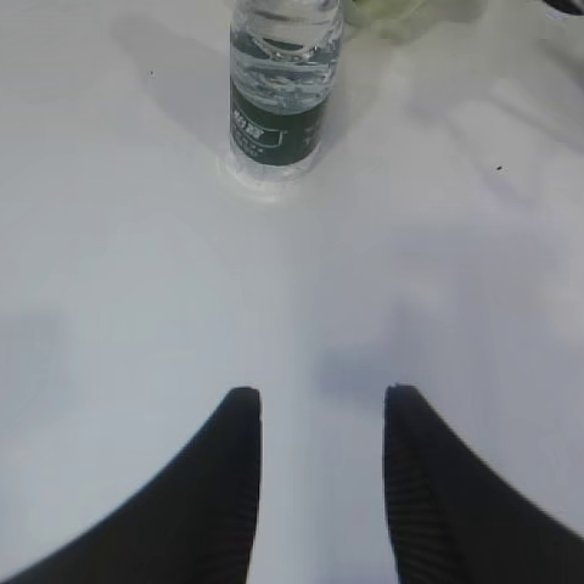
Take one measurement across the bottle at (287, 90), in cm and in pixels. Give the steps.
Real span ~ 5.6 cm
Opposite edges: (230, 90), (331, 90)
Span in the image = 331 - 230 = 101 px
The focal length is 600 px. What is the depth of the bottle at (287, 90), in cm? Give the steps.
Distance = focal length * real span / span in the image = 600 * 5.6 / 101 = 33.3 cm
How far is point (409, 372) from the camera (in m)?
0.368
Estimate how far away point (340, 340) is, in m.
0.369
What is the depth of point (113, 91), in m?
0.406
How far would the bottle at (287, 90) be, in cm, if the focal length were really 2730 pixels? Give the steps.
Distance = focal length * real span / span in the image = 2730 * 5.6 / 101 = 151.4 cm
